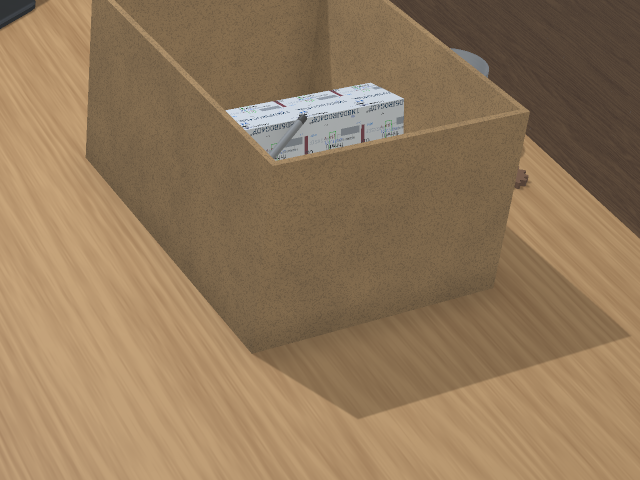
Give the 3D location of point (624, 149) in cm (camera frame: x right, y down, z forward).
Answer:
(71.7, -21.3, 393.0)

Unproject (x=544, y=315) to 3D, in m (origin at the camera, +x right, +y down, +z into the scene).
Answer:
(0.239, 0.080, 1.776)

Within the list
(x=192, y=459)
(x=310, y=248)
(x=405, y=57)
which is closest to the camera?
(x=192, y=459)

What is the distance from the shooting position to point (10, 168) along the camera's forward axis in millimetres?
1900

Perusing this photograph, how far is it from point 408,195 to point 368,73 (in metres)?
0.304

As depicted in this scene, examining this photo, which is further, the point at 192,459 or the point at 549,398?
the point at 549,398

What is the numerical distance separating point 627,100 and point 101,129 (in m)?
2.485

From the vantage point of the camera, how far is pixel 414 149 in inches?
64.13

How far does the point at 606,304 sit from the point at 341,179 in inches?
14.90

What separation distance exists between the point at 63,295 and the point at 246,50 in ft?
1.376

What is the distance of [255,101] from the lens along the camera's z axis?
2.017m

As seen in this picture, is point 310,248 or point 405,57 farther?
point 405,57

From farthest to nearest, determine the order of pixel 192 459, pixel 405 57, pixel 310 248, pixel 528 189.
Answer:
pixel 528 189 → pixel 405 57 → pixel 310 248 → pixel 192 459

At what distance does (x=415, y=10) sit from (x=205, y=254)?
281.8 centimetres

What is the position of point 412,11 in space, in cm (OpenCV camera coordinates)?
(24.5, -60.6, 442.5)

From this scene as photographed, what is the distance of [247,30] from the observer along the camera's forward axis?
1.952 meters

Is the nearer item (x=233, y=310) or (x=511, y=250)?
(x=233, y=310)

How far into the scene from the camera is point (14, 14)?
2196 millimetres

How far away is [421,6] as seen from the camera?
4.457m

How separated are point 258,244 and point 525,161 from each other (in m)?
0.550

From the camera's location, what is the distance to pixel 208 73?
195.6 cm

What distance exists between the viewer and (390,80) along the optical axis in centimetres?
188.6

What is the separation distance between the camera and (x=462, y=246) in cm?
174.4
